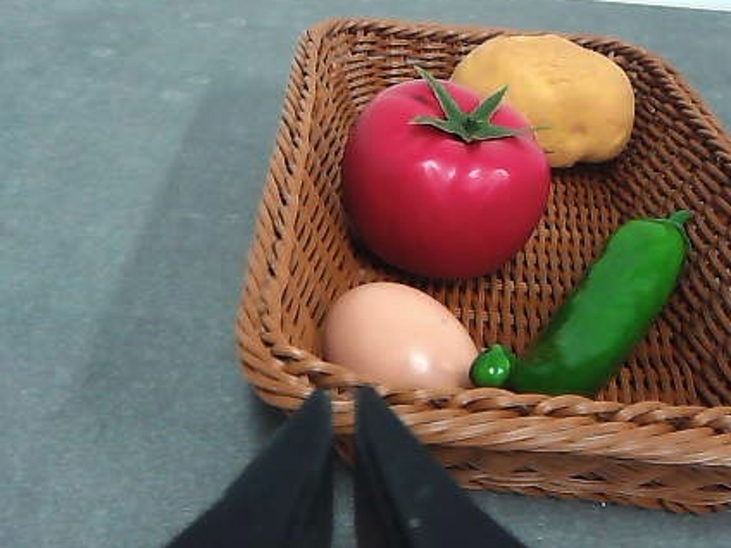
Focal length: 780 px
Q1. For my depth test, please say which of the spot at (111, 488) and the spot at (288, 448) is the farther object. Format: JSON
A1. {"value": "spot at (111, 488)"}

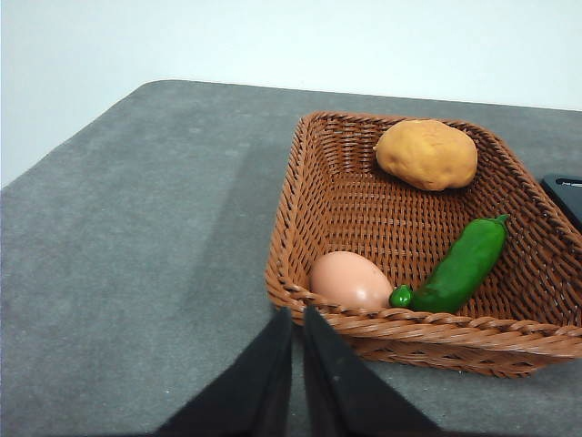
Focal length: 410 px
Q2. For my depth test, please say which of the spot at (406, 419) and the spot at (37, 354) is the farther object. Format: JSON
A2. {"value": "spot at (37, 354)"}

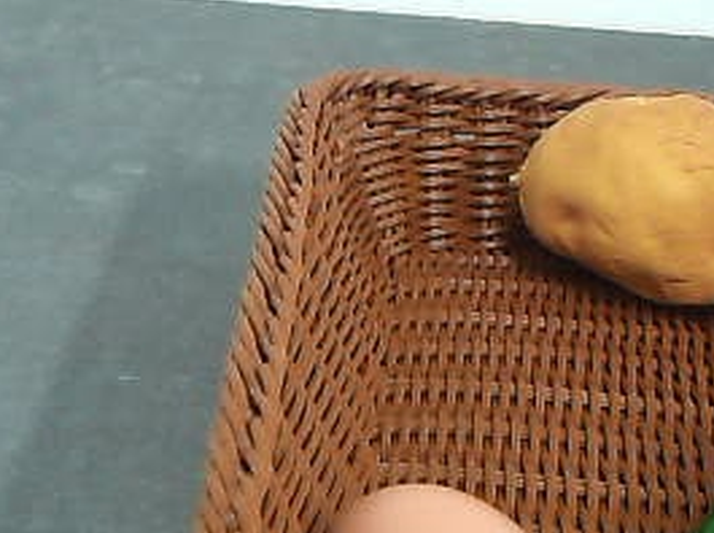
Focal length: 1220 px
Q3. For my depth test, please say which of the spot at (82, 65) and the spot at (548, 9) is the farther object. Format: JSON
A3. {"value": "spot at (548, 9)"}

